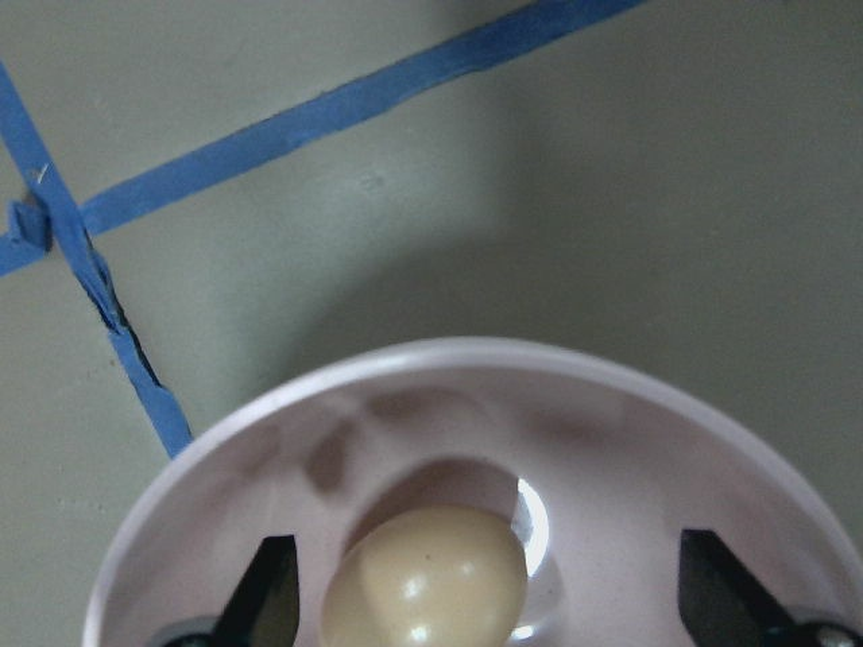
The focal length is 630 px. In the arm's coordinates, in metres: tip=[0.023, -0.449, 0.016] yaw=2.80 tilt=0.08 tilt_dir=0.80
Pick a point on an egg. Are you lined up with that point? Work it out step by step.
Egg: pixel (436, 578)
Where the gripper would land: (483, 550)
Gap right in the image ≈ -0.011 m
Gap up in the image ≈ -0.002 m
Image right, in the arm's axes = (cos(yaw), sin(yaw)) = (cos(2.80), sin(2.80)) = (-0.942, 0.335)
Image up, in the arm's axes = (-sin(yaw), cos(yaw)) = (-0.335, -0.942)
Move = gap right × image right + gap up × image up = -0.011 × (-0.942, 0.335) + (-0.002) × (-0.335, -0.942) = (0.011, -0.002) m
New position = tip + move = (0.023, -0.449) + (0.011, -0.002) = (0.034, -0.451) m
Distance to move = √(0.011² + (-0.002)²) = 0.011 m
Lined up (within 0.02 m)? 0.011 < 0.02, so yes
